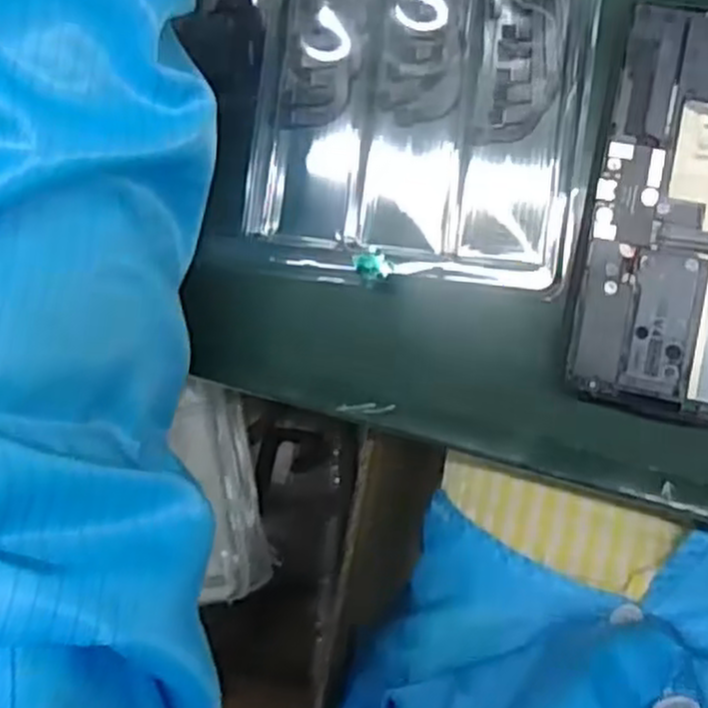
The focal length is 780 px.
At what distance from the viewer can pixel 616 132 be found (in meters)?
0.277

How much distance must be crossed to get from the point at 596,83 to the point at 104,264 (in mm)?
198

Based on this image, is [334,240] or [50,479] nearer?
[50,479]

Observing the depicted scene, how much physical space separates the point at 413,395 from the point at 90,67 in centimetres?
17.1

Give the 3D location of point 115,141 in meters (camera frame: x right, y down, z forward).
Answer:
(-0.076, -0.069, 0.257)

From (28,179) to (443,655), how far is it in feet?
1.156

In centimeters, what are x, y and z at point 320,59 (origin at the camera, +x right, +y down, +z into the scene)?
(-1.4, -12.8, 33.0)

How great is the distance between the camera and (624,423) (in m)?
0.306

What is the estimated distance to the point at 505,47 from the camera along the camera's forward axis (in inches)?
12.07

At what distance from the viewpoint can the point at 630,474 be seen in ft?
1.008

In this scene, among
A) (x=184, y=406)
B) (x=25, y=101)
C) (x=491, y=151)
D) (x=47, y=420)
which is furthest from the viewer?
(x=184, y=406)

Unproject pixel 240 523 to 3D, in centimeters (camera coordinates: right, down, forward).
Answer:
(-7.9, 12.1, 60.6)

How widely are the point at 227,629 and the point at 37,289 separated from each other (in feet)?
1.736

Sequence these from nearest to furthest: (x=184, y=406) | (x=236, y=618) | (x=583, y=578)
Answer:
1. (x=583, y=578)
2. (x=184, y=406)
3. (x=236, y=618)

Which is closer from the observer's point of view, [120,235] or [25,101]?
[25,101]

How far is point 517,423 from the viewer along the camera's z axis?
31.7 centimetres

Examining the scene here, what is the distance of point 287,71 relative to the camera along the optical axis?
0.331 m

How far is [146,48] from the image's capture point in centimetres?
25.8

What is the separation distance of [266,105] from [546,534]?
0.277m

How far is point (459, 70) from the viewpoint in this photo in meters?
0.313

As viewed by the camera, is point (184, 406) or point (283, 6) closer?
point (283, 6)

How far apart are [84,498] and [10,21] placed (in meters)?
0.149

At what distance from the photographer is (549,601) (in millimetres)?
439
